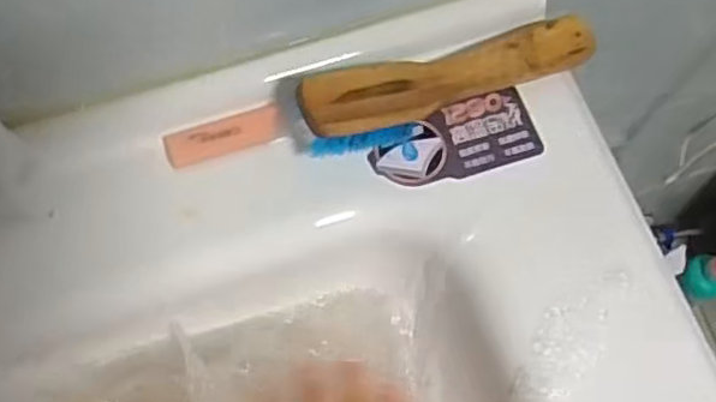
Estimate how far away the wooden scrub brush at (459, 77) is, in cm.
47.3
